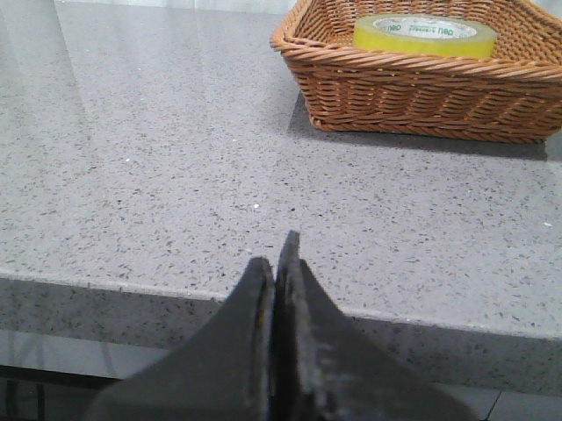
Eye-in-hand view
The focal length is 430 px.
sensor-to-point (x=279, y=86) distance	419 mm
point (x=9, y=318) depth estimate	202 mm
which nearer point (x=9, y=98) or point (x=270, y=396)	point (x=270, y=396)
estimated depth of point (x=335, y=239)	220 mm
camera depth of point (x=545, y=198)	259 mm
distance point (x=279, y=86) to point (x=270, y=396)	358 mm
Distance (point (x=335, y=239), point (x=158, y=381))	169 mm
